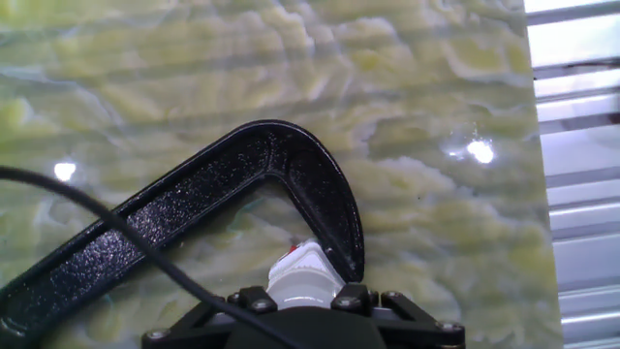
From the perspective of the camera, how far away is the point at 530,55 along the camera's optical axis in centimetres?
31.7

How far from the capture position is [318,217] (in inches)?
12.07

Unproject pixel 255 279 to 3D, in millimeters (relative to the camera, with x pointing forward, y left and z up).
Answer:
(321, 42, -80)

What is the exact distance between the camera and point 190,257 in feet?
1.05

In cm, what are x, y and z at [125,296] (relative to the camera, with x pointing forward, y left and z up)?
(32.2, 13.7, -9.2)

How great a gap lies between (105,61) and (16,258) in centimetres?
15.9

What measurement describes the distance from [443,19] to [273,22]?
0.12 m

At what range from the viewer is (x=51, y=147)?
32.2 centimetres

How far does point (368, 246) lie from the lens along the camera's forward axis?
320 mm

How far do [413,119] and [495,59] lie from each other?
0.239ft

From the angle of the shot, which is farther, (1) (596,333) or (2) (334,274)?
(1) (596,333)

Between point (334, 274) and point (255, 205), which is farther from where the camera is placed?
point (255, 205)

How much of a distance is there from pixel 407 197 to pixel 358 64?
0.10 m

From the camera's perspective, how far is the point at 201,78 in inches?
12.60

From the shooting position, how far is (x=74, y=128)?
32.1 cm

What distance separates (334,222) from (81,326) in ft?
0.66

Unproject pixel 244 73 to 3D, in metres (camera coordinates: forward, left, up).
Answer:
(0.319, 0.050, 0.071)

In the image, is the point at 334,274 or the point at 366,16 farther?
the point at 366,16

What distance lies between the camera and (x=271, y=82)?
319 millimetres

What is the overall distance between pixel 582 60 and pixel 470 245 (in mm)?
157

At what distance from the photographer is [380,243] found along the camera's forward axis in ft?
1.05
